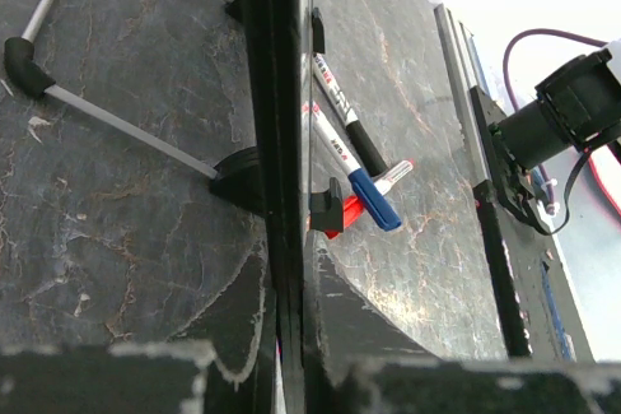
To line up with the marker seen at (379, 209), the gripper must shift right.
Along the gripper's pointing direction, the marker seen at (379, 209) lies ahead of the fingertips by 11.0 centimeters.
